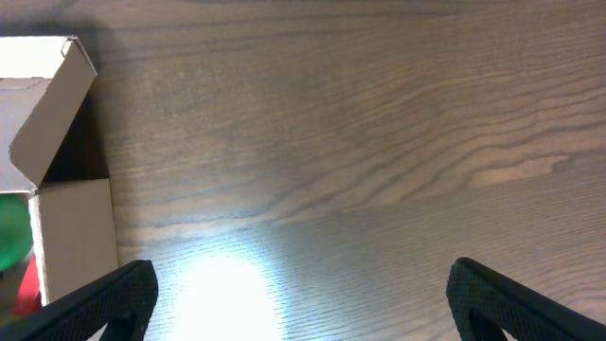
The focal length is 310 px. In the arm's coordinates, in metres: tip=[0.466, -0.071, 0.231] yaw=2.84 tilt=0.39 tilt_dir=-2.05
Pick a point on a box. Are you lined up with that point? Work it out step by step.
Box: at (72, 260)
Spot straight below the gripper: (285, 190)
Gap right in the picture: about -0.185 m
Gap up in the picture: about -0.052 m
Picture right, in the arm's axes = (cos(yaw), sin(yaw)) = (cos(2.84), sin(2.84)) = (-0.955, 0.297)
Picture up, in the arm's axes = (-sin(yaw), cos(yaw)) = (-0.297, -0.955)
Move = gap right * picture right + gap up * picture up = -0.185 * (-0.955, 0.297) + (-0.052) * (-0.297, -0.955) = (0.192, -0.005) m
Target = tip + move = (0.466, -0.071) + (0.192, -0.005) = (0.658, -0.076) m
Distance to move = sqrt(0.192^2 + (-0.005)^2) = 0.192 m
Lined up (within 0.02 m)? 0.192 >= 0.02, so no
